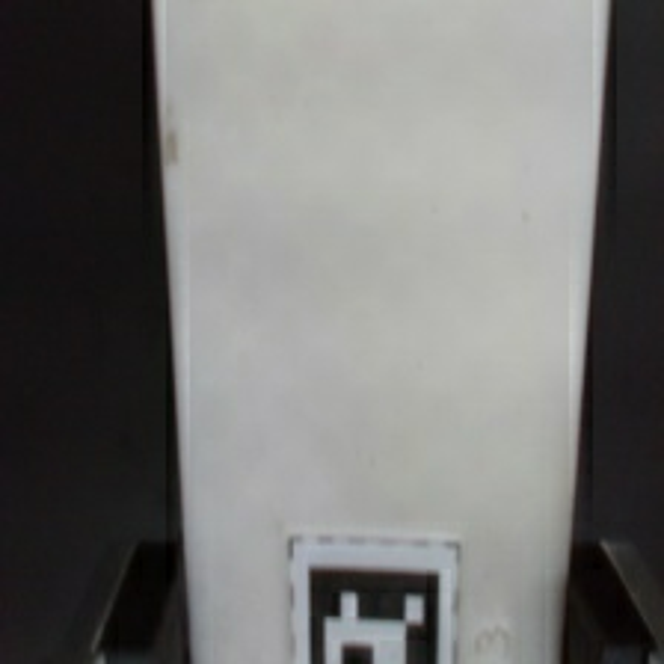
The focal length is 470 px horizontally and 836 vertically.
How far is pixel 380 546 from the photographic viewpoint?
7.4cm

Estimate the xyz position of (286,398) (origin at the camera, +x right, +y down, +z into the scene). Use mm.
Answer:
(-8, 6, 71)

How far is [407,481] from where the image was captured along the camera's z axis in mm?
72

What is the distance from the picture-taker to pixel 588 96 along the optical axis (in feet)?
0.21

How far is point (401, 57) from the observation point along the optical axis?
0.213 feet

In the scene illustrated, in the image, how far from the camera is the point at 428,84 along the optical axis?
6.5 cm

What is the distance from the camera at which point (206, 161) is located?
6.7cm

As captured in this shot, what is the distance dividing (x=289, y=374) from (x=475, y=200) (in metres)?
0.03

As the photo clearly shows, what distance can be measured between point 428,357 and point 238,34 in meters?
0.04

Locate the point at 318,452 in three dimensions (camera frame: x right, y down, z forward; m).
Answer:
(-0.003, 0.011, 0.072)

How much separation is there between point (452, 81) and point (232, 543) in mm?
51

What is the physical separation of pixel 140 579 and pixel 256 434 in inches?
0.98

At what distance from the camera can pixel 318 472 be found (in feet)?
0.24

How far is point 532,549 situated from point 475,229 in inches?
1.18

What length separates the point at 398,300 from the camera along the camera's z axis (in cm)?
6.9

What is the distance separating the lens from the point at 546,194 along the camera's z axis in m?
0.07

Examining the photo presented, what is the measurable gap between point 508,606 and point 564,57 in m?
0.05

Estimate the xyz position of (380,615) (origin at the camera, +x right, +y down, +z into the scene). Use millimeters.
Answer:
(7, 26, 75)
